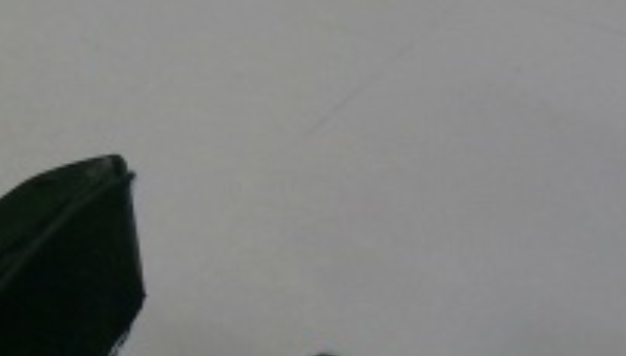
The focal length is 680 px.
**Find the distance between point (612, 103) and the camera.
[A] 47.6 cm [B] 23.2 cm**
B

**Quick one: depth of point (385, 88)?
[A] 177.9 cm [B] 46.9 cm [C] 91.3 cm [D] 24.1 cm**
D

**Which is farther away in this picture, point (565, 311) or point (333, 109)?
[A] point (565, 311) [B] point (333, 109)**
B

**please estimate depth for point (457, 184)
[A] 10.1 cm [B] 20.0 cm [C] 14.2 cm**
B

